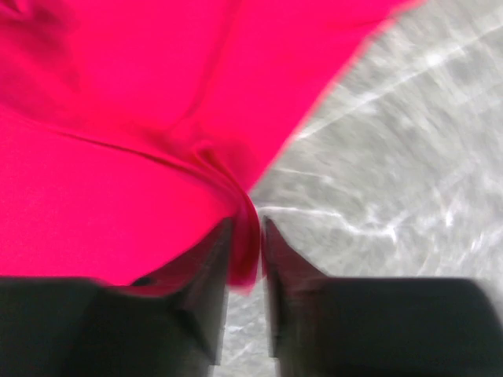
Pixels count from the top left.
Is the red cloth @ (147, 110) positioned to the left or right of the gripper in this frame?

left

if the hand moves 0.03 m straight ahead, does it still fall short of the red cloth

Yes

